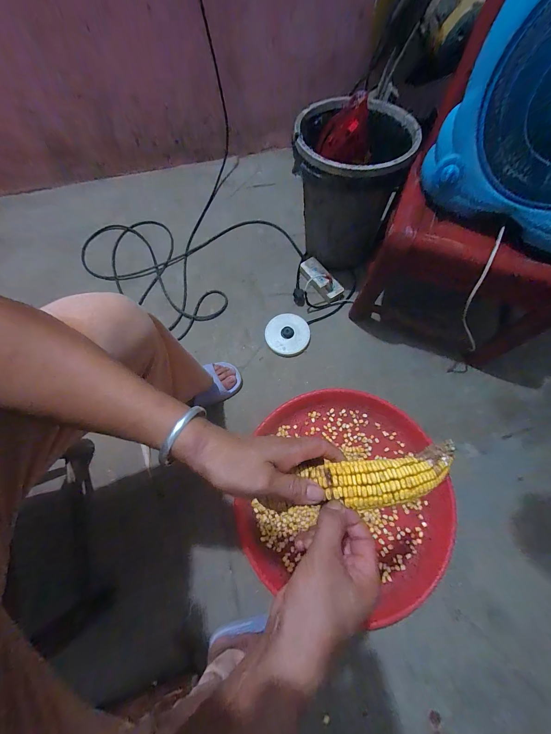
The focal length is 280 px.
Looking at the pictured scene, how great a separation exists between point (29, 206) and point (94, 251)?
11.70 inches

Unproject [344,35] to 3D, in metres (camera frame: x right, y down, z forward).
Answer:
(0.250, -1.198, 1.001)

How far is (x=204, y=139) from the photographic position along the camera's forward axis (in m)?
0.99

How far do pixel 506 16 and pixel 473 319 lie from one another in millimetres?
471

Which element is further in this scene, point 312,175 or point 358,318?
point 358,318

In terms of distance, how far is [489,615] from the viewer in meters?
0.59

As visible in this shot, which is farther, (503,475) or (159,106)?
(159,106)

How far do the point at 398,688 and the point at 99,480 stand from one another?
0.77 m

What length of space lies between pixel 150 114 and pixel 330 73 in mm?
763

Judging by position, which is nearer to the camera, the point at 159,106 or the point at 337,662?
the point at 337,662

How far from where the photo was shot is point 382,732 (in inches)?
20.80

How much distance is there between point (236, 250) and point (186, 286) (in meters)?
0.21

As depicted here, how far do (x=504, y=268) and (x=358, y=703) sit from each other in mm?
893

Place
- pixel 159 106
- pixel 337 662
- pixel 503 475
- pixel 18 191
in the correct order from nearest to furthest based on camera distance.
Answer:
pixel 337 662 → pixel 503 475 → pixel 159 106 → pixel 18 191

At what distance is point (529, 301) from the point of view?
56.0cm

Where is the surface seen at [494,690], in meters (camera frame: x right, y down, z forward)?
(0.426, 0.630, 0.539)

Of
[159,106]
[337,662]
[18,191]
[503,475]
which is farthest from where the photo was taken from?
[18,191]

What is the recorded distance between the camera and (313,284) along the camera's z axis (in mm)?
832

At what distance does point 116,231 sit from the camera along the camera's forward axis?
94.5 cm

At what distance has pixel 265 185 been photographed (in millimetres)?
1029

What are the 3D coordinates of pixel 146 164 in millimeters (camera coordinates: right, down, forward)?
(-484, -756, 1036)

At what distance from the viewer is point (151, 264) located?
89.5 cm

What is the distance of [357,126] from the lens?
644 millimetres
